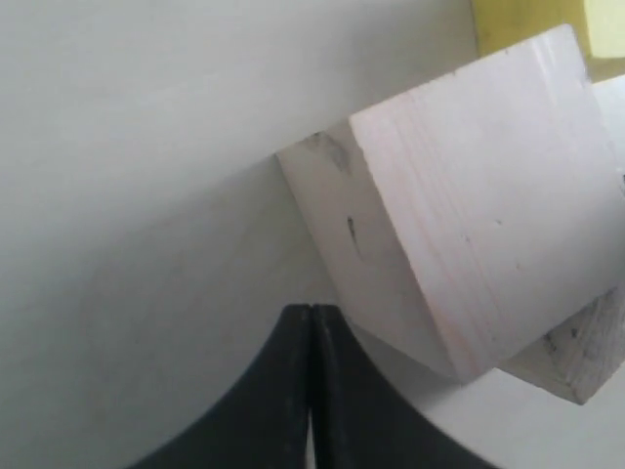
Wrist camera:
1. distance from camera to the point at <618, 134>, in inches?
Somewhere near 10.2in.
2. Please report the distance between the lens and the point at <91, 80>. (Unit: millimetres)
I'd say 177mm.
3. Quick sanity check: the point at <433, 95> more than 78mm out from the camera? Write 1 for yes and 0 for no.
1
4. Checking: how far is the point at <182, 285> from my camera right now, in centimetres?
It's roughly 18.6cm from the lens.
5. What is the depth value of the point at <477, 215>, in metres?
That's 0.134m.
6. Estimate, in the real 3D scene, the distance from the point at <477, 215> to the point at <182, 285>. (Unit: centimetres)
11.2cm or so.
